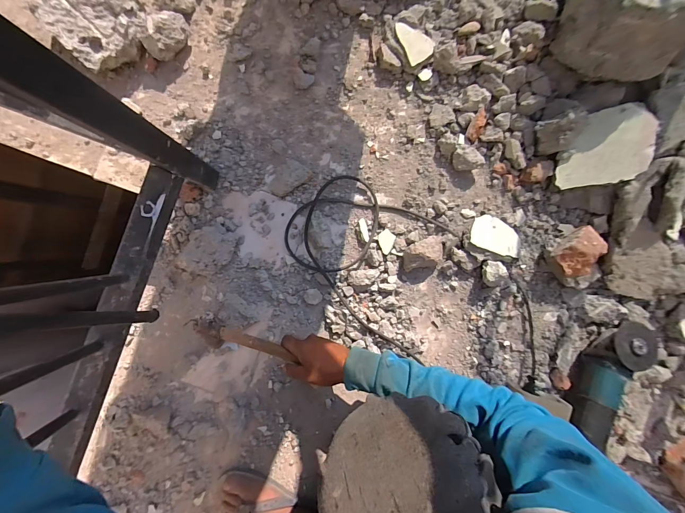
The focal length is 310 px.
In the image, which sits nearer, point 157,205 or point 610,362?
point 157,205

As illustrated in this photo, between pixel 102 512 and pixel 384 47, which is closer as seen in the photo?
pixel 102 512

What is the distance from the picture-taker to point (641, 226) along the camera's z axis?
0.567m

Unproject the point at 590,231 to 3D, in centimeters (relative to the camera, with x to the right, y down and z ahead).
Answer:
(45.6, -4.5, 56.5)

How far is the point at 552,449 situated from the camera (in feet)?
0.896

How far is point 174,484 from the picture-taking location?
0.586 m

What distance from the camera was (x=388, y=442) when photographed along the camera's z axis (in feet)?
0.765

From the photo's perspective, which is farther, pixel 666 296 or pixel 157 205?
pixel 666 296

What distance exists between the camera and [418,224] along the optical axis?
1.977 ft

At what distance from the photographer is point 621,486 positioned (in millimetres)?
223

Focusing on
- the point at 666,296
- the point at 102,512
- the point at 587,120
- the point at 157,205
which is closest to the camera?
the point at 102,512

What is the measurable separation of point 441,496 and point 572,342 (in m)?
0.574

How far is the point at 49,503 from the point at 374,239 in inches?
20.12

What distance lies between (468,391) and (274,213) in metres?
0.438

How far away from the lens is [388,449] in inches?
9.06

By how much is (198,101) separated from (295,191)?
0.246 m

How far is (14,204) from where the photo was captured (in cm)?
183.2

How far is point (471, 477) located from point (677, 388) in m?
0.727

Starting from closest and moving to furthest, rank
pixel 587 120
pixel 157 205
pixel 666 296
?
pixel 157 205, pixel 587 120, pixel 666 296

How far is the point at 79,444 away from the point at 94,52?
61.4 cm

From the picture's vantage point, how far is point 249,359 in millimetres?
593

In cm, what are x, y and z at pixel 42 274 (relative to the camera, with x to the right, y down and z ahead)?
(-195.2, 11.5, 199.6)

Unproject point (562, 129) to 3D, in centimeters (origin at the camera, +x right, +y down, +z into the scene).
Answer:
(38.8, -22.4, 54.2)
